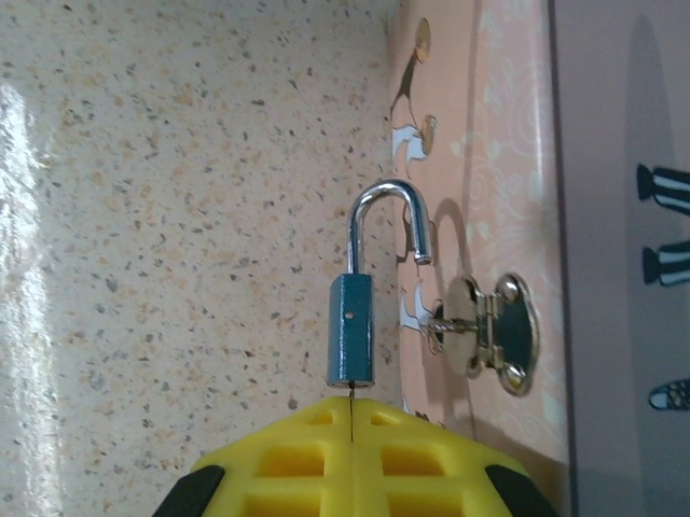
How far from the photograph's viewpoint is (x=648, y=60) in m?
0.076

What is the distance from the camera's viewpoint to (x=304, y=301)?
0.146 meters

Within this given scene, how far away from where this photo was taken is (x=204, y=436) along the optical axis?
0.453ft

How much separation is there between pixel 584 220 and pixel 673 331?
2.6 centimetres

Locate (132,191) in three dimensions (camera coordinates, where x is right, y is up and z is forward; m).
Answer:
(-0.069, 0.023, 0.136)

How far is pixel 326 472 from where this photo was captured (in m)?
0.063

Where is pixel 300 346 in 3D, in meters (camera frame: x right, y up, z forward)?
(-0.016, -0.029, 0.146)

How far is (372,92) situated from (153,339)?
115 millimetres

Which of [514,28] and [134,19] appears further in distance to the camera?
[134,19]

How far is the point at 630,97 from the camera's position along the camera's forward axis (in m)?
0.074

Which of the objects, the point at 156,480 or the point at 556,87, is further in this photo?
the point at 156,480

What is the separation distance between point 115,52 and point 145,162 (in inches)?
1.46

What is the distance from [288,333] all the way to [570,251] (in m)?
0.098

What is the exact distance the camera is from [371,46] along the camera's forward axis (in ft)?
0.509

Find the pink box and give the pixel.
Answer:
(507, 129)

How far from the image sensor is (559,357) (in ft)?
0.229

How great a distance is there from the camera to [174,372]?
13.7 centimetres

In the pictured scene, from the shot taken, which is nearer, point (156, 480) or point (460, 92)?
point (460, 92)
